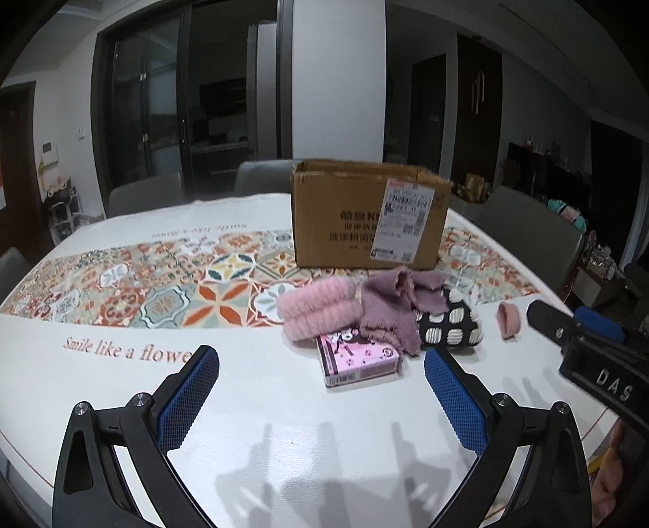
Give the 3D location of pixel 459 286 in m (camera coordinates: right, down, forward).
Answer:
(0.222, 0.017, 0.358)

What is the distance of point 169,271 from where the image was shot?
388 millimetres

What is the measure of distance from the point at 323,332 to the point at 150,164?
1912mm

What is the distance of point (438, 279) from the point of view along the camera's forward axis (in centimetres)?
26.3

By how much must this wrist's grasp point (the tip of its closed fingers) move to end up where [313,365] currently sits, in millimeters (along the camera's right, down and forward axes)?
(-8, 56, 115)

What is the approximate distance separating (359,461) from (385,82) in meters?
1.748

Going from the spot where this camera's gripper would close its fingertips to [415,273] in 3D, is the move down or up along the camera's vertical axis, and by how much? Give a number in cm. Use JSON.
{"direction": "up", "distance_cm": 3.7}

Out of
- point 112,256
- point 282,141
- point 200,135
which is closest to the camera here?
point 112,256

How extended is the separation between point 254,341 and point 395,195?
261mm

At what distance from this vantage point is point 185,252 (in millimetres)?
451

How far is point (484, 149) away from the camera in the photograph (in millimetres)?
2087

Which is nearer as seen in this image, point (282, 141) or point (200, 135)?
point (282, 141)

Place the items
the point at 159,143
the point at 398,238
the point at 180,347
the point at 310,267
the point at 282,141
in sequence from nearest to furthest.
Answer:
1. the point at 180,347
2. the point at 398,238
3. the point at 310,267
4. the point at 282,141
5. the point at 159,143

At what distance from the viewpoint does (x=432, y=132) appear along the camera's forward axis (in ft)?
8.352

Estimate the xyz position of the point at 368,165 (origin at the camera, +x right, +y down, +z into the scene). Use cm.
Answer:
(8.7, -20.6, 42.8)

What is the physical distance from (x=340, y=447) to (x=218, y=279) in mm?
302

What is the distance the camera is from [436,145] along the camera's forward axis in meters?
2.517

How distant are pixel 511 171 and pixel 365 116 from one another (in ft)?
6.496

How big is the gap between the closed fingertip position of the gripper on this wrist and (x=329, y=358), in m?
0.098

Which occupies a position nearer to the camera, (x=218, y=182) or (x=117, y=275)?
(x=117, y=275)

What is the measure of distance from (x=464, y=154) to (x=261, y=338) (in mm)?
2824

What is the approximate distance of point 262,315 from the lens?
30.7 cm

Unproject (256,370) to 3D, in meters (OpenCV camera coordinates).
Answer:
(-0.066, 0.096, 0.237)

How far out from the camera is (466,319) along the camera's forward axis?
0.230 m

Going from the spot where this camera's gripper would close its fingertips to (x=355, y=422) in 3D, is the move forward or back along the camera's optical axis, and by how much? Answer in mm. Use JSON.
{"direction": "forward", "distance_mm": 61}

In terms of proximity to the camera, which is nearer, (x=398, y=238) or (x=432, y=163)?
(x=398, y=238)

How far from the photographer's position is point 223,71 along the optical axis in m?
2.380
